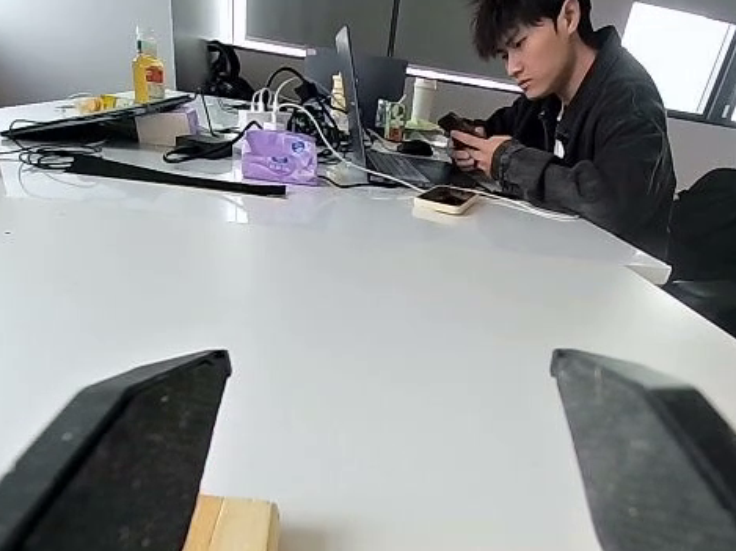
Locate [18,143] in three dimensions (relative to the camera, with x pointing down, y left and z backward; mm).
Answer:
(-185, 500, -757)

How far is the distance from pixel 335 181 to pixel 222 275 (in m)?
0.43

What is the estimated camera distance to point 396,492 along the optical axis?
208 millimetres

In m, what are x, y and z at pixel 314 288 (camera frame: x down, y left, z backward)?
(0.012, 0.045, -0.413)

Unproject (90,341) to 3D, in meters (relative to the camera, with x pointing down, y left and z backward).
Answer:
(0.042, 0.169, -0.305)

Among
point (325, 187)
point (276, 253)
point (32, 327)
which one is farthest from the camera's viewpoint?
point (325, 187)

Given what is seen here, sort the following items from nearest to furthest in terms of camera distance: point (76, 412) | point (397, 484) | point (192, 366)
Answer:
point (76, 412) → point (192, 366) → point (397, 484)

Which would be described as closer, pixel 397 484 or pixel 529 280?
pixel 397 484

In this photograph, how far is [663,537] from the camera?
0.186 feet

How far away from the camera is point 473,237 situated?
2.045ft

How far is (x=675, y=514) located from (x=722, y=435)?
0.039 feet

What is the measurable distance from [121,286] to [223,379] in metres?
0.32

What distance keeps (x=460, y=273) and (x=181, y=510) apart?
423 millimetres

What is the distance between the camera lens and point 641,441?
6.3cm

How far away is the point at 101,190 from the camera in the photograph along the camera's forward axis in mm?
610

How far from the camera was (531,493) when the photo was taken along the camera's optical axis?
8.39 inches

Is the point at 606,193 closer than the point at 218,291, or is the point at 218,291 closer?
the point at 218,291

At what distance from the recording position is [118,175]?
68.2 centimetres

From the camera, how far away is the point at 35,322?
319mm

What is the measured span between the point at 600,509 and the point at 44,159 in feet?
2.67

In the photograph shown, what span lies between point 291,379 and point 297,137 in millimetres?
550

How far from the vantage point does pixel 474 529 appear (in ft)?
0.63
